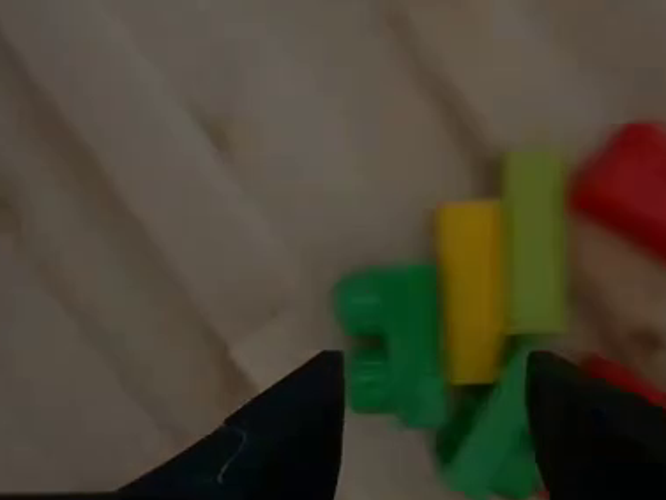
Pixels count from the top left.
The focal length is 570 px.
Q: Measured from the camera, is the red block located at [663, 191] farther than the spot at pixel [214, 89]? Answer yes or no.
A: no
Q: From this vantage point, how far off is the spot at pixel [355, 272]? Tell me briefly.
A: 24.1 cm, roughly.
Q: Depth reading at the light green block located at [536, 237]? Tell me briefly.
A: 22.2 cm.
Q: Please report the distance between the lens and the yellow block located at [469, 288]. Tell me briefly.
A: Approximately 22.3 cm.
